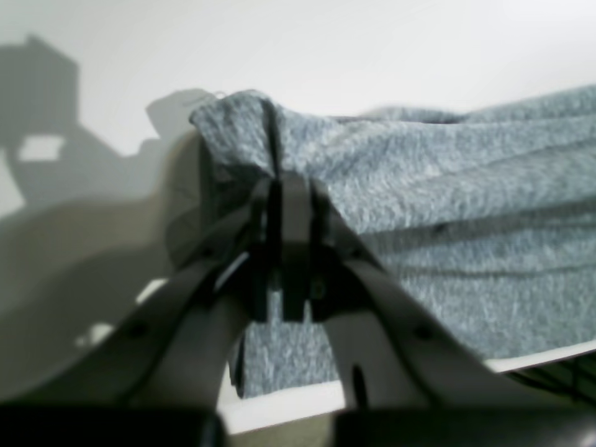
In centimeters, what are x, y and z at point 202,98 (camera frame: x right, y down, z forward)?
(-5.1, -6.6, 17.7)

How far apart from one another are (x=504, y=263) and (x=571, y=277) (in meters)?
0.06

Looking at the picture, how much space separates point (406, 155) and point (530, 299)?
0.476 ft

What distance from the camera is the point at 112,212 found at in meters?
0.18

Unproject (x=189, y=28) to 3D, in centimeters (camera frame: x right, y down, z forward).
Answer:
(-5.5, -9.9, 17.0)

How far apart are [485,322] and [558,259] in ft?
0.23

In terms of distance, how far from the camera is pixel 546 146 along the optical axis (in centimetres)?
22.5

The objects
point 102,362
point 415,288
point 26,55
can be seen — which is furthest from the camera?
point 415,288

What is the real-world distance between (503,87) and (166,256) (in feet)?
0.77

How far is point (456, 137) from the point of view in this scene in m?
0.20

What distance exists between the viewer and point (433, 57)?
206 mm

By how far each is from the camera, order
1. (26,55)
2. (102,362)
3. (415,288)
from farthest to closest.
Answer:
(415,288) > (26,55) > (102,362)

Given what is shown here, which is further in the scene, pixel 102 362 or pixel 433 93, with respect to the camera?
pixel 433 93

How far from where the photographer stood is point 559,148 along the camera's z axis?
227 millimetres

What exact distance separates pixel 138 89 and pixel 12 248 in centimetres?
10.5

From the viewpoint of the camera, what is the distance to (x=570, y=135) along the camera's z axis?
229 mm

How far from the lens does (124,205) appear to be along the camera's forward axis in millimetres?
178

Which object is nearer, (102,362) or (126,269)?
(102,362)

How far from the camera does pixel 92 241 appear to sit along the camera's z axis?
0.582ft

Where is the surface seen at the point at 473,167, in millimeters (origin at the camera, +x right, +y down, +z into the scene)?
(106, -33, 206)

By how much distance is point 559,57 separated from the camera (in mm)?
227

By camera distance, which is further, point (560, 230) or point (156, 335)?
point (560, 230)
